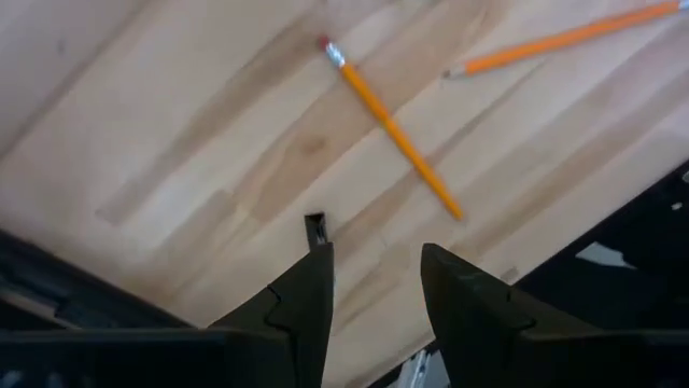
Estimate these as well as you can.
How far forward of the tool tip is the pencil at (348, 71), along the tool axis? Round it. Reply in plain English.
The approach-axis offset between the TCP and the pencil at (348, 71) is 10 centimeters.

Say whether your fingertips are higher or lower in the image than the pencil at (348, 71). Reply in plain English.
In the image, the fingertips appear lower than the pencil at (348, 71).

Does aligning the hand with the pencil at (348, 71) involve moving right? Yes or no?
no

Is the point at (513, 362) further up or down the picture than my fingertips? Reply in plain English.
The point at (513, 362) is further down in the picture.

